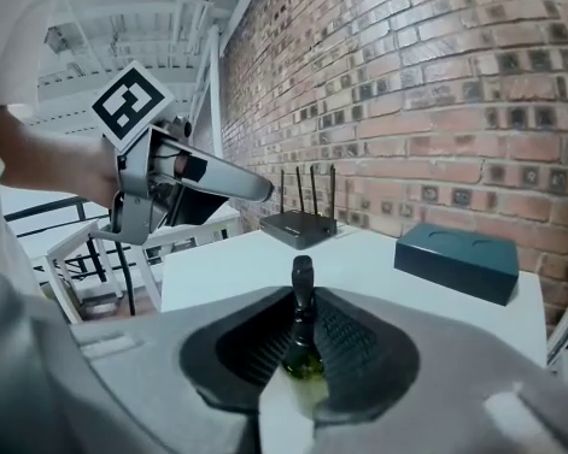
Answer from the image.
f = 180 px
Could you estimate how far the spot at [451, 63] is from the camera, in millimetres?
About 204 millimetres
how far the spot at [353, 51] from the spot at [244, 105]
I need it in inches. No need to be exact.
About 42 inches
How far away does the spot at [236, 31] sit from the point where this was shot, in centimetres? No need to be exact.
About 107 centimetres
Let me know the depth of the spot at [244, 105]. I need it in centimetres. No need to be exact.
About 122 centimetres
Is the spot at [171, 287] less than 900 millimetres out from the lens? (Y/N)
Y
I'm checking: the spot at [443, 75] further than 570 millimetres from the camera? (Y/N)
N
